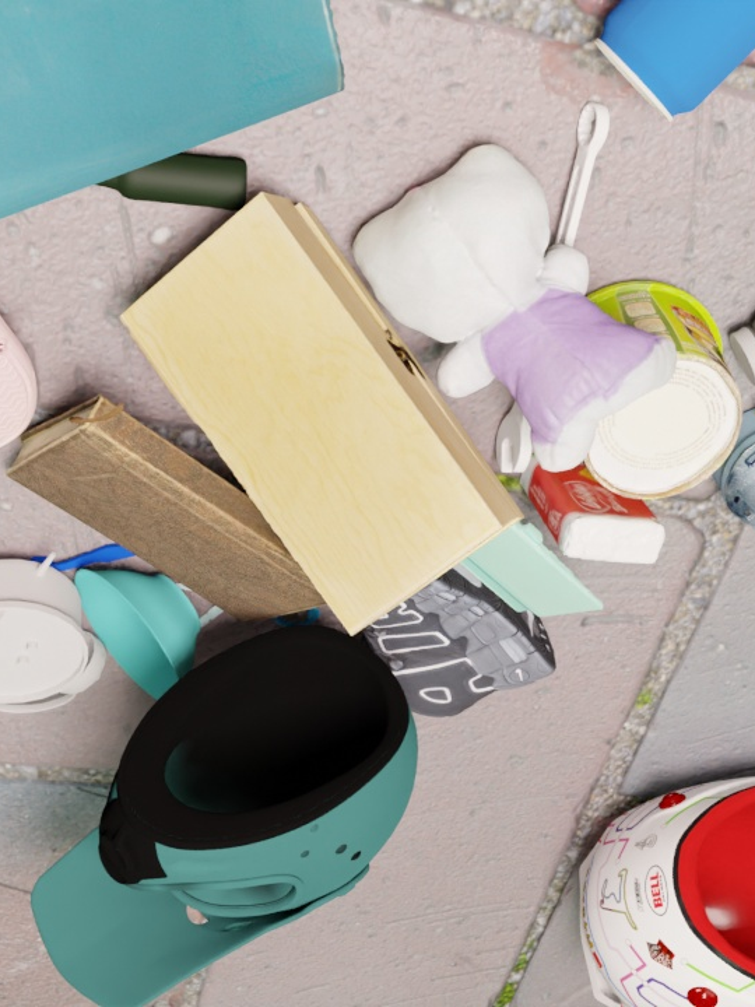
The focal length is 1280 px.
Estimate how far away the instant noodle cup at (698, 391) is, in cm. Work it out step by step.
Endpoints: (661, 282), (661, 499)
Actual size: about 15.6 cm
Size in pixels = 499 - 282 = 217 px
Distance from the camera = focal length * actual size / size in pixels = 1280 * 15.6 / 217 = 92.0 cm
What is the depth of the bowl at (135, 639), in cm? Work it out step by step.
Endpoints: (81, 569), (176, 682)
Actual size: about 10.9 cm
Size in pixels = sqrt((176 - 81)^2 + (682 - 569)^2) = 148 px
Distance from the camera = focal length * actual size / size in pixels = 1280 * 10.9 / 148 = 94.3 cm
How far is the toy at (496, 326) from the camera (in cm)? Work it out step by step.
Endpoints: (389, 207), (584, 460)
Actual size: about 20.5 cm
Size in pixels = sqrt((584 - 389)^2 + (460 - 207)^2) = 319 px
Distance from the camera = focal length * actual size / size in pixels = 1280 * 20.5 / 319 = 82.3 cm
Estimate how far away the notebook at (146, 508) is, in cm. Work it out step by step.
Endpoints: (36, 424), (322, 603)
Actual size: about 22.4 cm
Size in pixels = sqrt((322 - 36)^2 + (603 - 424)^2) = 337 px
Distance from the camera = focal length * actual size / size in pixels = 1280 * 22.4 / 337 = 85.1 cm
